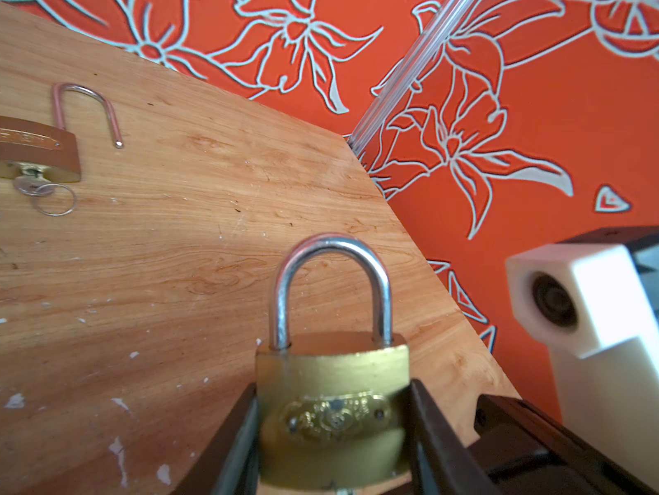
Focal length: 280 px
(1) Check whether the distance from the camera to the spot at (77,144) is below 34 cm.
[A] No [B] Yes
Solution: B
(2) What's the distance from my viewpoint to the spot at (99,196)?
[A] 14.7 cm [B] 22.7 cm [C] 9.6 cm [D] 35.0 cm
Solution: B
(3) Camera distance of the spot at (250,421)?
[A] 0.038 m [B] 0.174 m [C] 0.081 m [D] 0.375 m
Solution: C
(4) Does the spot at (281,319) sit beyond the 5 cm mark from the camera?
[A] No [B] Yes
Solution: B
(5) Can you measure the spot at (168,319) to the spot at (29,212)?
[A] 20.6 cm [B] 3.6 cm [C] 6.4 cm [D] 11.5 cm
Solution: D
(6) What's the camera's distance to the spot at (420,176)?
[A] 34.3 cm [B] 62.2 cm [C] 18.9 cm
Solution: B
